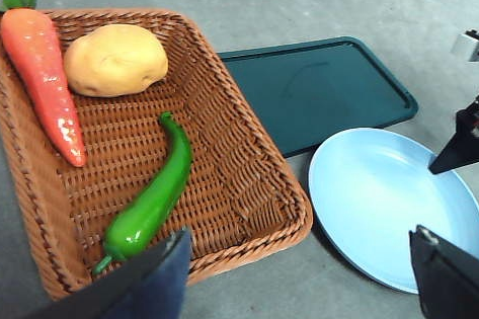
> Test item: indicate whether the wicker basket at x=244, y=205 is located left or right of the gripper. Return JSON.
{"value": "left"}
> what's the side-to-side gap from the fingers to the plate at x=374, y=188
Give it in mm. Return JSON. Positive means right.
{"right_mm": 78}
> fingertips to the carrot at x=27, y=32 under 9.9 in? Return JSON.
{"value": false}
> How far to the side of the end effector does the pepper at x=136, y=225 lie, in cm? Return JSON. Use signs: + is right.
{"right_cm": -12.3}
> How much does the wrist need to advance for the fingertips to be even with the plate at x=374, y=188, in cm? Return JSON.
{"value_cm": 35.2}
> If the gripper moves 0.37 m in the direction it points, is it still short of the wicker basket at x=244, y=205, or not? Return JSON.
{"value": false}
